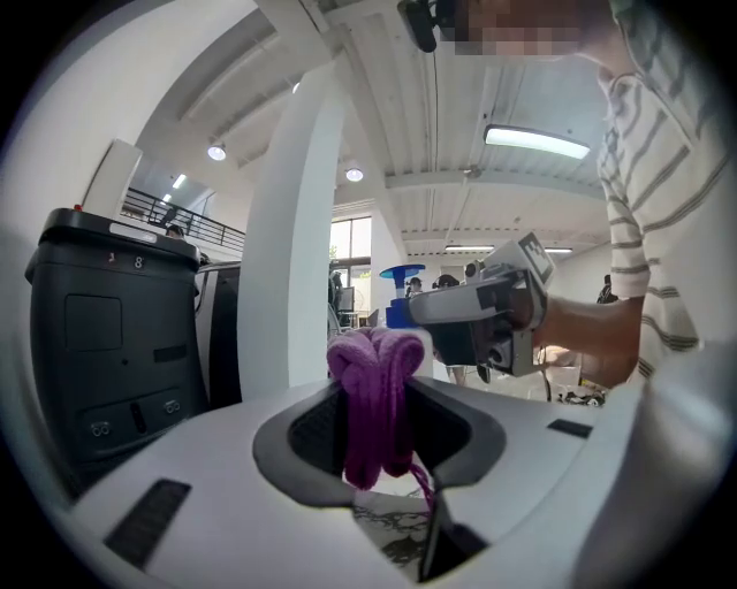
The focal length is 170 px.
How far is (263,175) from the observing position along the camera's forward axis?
20.26 inches

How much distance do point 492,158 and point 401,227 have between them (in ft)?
7.426

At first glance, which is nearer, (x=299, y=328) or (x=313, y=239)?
(x=299, y=328)

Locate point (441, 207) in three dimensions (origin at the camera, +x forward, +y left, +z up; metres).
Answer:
(2.767, -1.246, 1.518)

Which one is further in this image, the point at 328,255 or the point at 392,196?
the point at 392,196

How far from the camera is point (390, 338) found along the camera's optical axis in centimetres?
9.9

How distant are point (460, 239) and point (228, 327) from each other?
428.1 centimetres

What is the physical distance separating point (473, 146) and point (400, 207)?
1564mm

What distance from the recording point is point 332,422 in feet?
0.259

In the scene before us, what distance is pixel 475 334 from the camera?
0.173 metres

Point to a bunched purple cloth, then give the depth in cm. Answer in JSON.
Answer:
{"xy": [374, 391], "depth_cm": 8.7}

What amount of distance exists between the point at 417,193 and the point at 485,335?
2819 mm

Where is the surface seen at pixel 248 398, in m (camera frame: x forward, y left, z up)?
(0.464, 0.414, -0.356)

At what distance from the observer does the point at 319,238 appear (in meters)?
0.554

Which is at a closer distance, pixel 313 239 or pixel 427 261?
pixel 313 239

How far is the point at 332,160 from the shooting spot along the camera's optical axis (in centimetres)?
60.3

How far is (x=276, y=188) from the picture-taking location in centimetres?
48.0

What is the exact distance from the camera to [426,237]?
12.360 feet

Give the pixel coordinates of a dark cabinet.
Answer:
[108,335]
